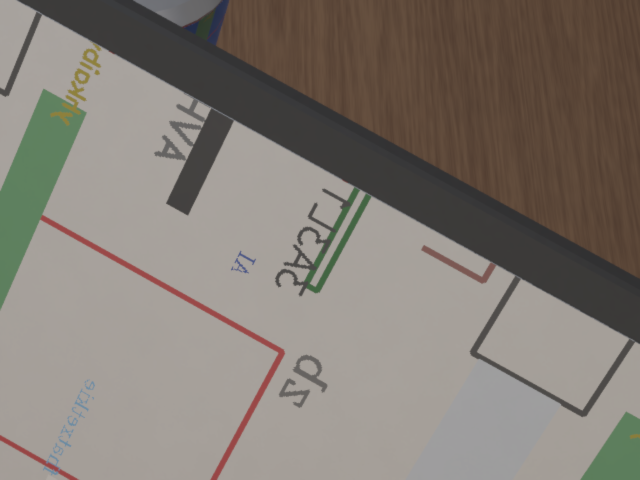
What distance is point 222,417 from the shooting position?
292 mm

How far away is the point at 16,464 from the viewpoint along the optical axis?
30.7cm

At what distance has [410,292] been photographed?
274 millimetres

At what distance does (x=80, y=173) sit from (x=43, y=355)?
0.136 ft

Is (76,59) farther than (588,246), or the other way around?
(588,246)

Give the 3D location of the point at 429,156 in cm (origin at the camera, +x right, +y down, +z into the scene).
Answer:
(4.0, -3.0, 51.6)

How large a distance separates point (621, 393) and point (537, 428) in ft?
0.059

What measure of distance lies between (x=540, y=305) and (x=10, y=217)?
0.108m

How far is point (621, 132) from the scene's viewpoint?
21.52 inches

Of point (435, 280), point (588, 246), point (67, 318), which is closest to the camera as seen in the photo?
point (435, 280)

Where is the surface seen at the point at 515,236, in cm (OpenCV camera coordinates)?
(3.7, -0.1, 26.7)

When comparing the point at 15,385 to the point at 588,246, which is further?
the point at 588,246

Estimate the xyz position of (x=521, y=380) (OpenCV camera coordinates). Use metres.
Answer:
(0.039, 0.027, 0.275)

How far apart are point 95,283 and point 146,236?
1.6 cm

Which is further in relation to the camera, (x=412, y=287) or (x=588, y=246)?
(x=588, y=246)

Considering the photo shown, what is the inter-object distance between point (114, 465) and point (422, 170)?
3.70 inches

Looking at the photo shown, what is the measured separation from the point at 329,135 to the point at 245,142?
0.017 meters

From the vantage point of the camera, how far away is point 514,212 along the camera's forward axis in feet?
0.889

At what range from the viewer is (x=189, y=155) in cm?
27.5

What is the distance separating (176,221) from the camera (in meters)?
0.280

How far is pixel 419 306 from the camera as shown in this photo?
275 mm

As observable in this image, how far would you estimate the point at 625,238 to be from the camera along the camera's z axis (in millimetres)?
519

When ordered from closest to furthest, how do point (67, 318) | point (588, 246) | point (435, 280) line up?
point (435, 280), point (67, 318), point (588, 246)
